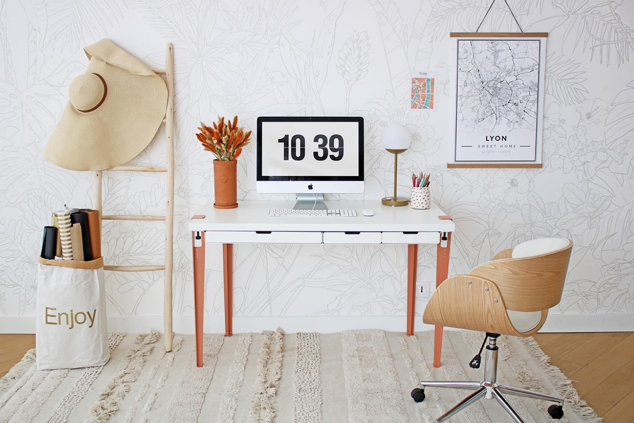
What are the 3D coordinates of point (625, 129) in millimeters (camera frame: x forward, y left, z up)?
(3190, -1690, 450)

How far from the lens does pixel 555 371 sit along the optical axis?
2834 millimetres

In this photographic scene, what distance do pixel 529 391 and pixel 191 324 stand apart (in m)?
1.82

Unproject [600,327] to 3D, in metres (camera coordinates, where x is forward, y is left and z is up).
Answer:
(3.37, -1.64, -0.67)

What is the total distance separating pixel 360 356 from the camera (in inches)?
118

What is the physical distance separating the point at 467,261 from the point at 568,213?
2.04ft

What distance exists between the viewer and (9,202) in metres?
3.22

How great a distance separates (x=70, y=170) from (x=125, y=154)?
1.20 ft

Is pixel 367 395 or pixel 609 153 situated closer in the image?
pixel 367 395

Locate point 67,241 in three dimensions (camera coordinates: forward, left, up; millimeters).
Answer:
(2792, 1186, -143)

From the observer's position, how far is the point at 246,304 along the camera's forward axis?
3.32 meters

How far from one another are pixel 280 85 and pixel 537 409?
1991 mm

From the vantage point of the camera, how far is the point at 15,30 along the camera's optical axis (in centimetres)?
306

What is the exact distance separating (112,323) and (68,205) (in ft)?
2.30

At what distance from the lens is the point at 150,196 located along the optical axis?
3206mm

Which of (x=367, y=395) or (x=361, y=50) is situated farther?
(x=361, y=50)

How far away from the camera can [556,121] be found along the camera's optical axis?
10.4 ft

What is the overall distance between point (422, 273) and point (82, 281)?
1.79 metres

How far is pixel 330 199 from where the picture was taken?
3.23 m

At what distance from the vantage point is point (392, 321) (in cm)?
333
